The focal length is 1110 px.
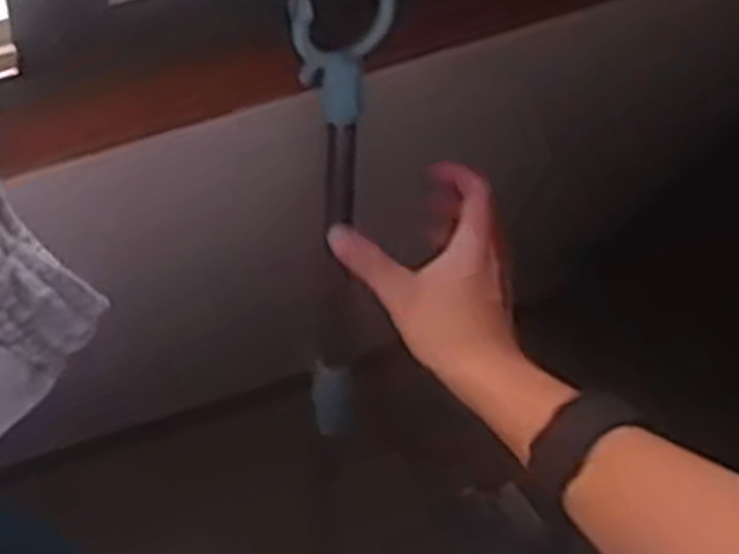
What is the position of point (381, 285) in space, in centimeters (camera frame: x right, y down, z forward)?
(0.4, 0.6, 67.5)

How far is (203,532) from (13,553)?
267 mm

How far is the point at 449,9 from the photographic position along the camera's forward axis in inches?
44.74

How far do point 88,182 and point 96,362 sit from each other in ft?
0.773

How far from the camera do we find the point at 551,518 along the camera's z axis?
1.955ft

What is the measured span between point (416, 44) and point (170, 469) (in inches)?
24.67

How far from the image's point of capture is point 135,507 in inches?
56.87

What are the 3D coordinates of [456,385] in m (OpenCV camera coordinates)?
(0.046, 0.061, 0.645)

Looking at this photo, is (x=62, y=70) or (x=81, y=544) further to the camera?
(x=81, y=544)

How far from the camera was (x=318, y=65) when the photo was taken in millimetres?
665

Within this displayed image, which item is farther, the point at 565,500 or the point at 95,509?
the point at 95,509

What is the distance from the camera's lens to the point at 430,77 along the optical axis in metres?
1.182

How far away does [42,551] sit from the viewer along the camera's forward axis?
1.443 m

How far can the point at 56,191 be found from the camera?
135.8 centimetres

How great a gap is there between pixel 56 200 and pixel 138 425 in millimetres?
313

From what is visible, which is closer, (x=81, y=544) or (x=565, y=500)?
(x=565, y=500)

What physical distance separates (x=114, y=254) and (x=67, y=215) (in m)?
0.078

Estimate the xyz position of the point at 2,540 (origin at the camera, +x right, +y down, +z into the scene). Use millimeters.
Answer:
(-495, 359, 1428)

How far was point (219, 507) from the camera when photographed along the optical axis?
4.685 ft

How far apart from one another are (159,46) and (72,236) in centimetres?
79.6

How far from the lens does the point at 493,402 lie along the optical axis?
627 millimetres
